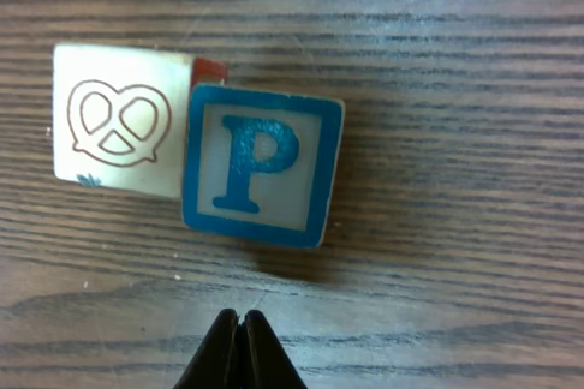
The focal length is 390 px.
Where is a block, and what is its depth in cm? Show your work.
Pixel: (264, 135)
Edge pixels: (187, 157), (333, 175)
Apparent size = √((333 − 187)² + (175 − 157)²) = 147 px
Actual size ≈ 2.9 cm
Depth = focal length × actual size / apparent size = 390 × 2.9 / 147 = 7.7 cm
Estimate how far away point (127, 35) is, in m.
0.107
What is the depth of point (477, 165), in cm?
9.6
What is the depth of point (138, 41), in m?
0.106
